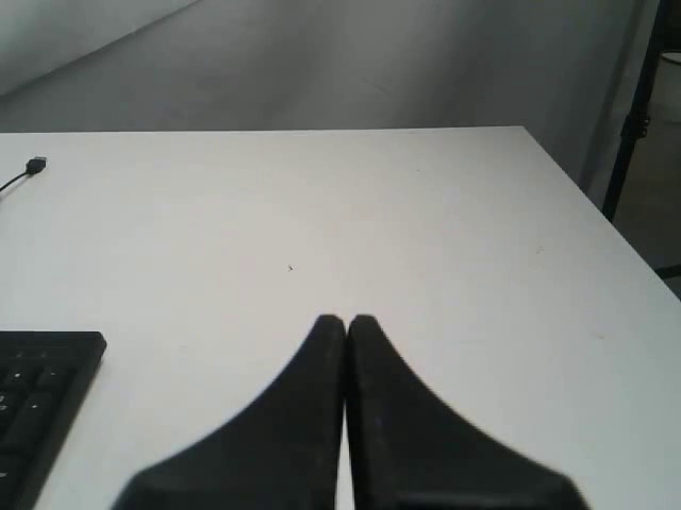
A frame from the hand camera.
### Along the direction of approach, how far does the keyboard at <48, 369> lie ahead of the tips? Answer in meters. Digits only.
0.166

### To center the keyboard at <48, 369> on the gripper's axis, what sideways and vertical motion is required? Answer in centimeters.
17.2 left, 11.1 down

